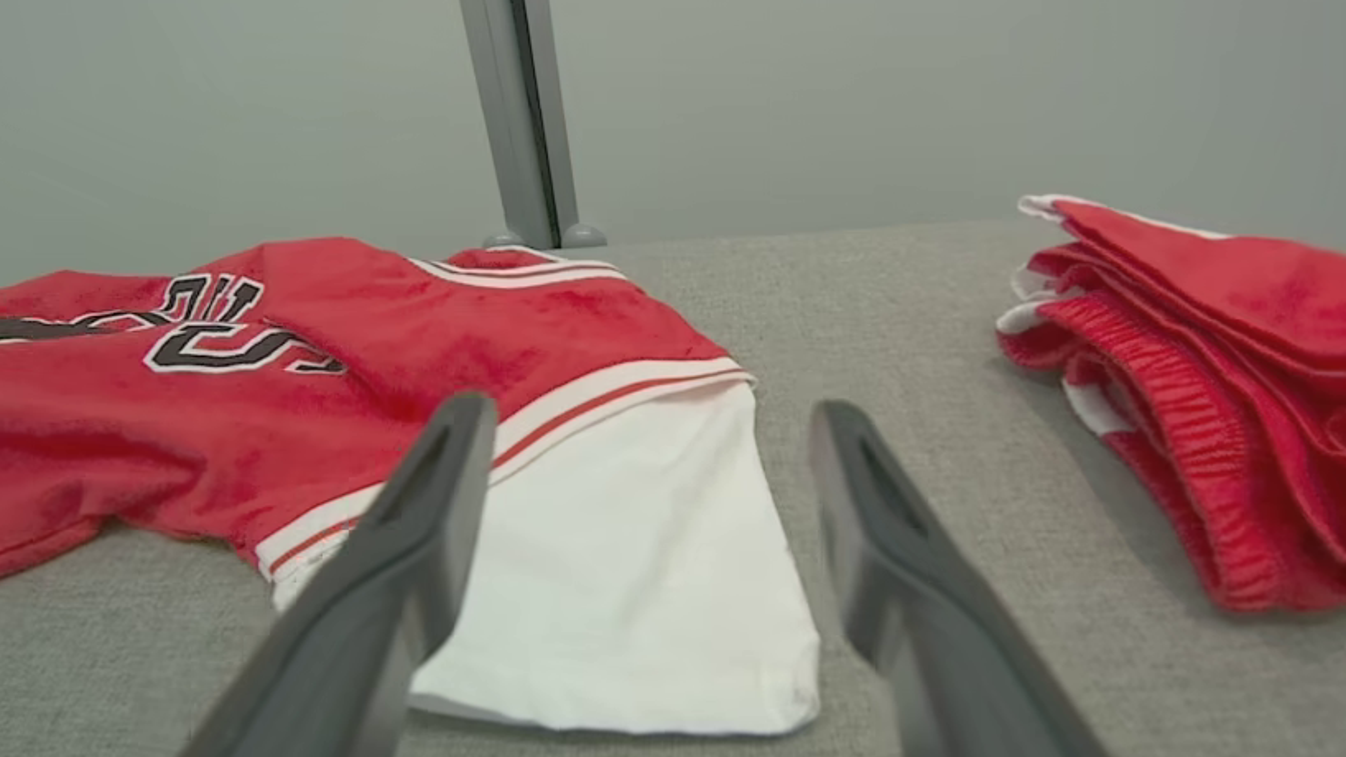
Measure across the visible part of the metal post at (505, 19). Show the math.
Real span: about 6.7 cm
Endpoints: (465, 27), (550, 11)
Apparent span = sqrt((550 - 465)^2 + (27 - 11)^2) = 86 px
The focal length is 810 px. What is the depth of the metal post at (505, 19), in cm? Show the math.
Depth = focal length * real span / apparent span = 810 * 6.7 / 86 = 63.1 cm
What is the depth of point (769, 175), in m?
0.667
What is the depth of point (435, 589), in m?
0.082
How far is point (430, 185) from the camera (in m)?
0.682
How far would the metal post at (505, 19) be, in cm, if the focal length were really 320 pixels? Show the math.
Depth = focal length * real span / apparent span = 320 * 6.7 / 86 = 24.9 cm
